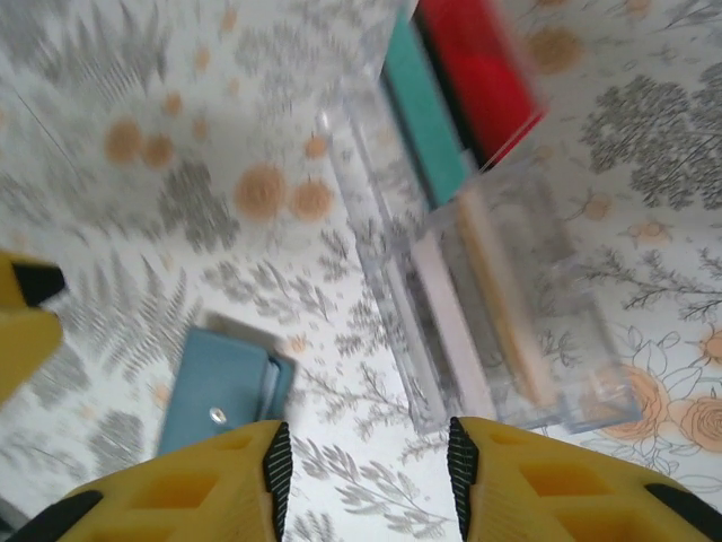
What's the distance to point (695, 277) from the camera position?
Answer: Estimated at 224 millimetres.
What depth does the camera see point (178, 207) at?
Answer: Roughly 340 millimetres.
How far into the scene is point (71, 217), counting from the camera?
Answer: It's 378 millimetres away.
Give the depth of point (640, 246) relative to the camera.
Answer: That's 234 millimetres.
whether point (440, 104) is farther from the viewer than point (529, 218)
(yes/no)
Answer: No
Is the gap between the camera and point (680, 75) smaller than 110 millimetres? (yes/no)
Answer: No
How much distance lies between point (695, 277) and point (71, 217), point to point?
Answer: Roughly 454 millimetres.
